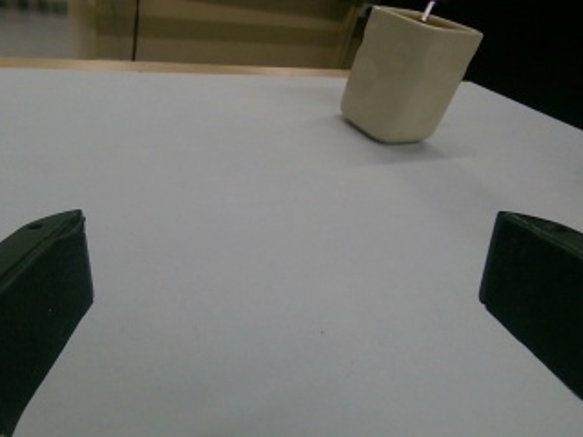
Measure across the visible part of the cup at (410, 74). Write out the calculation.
True size ≈ 9.7 cm
Opposite edges: (358, 49), (452, 94)
Apparent size = √((452 - 358)² + (94 - 49)²) = 104 px
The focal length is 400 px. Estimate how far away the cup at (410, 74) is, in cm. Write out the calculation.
Distance from the camera = focal length × true size / apparent size = 400 × 9.7 / 104 = 37.3 cm
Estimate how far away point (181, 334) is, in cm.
17.1
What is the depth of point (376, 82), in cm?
36.7
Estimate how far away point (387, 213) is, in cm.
28.4
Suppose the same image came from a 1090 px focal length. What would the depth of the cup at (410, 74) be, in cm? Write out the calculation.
Distance from the camera = focal length × true size / apparent size = 1090 × 9.7 / 104 = 101.7 cm
